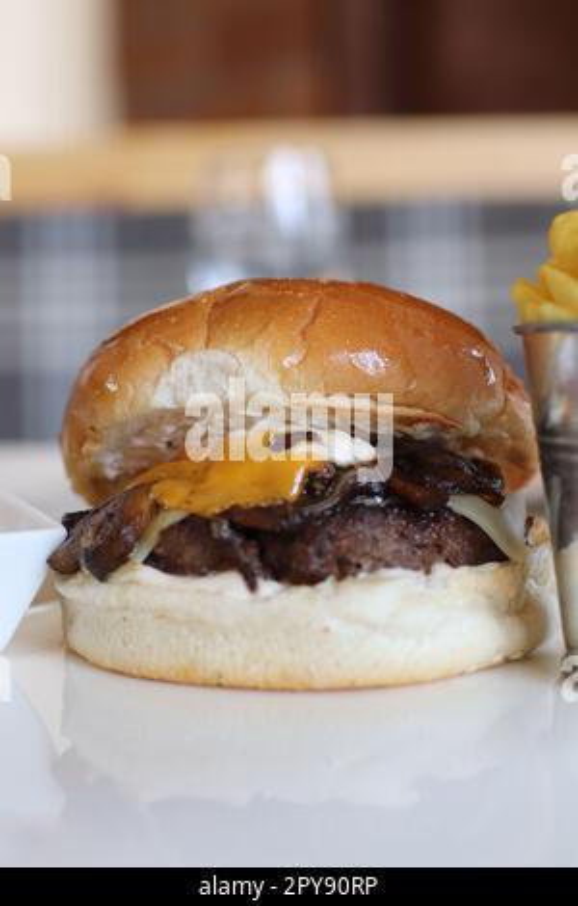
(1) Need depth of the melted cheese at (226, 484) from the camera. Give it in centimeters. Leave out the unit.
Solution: 48.5
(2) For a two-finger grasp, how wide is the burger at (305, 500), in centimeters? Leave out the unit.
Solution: 10.5
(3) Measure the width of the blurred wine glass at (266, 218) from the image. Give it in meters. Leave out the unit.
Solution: 0.072
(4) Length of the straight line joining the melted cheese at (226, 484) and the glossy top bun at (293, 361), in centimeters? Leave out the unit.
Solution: 3.4
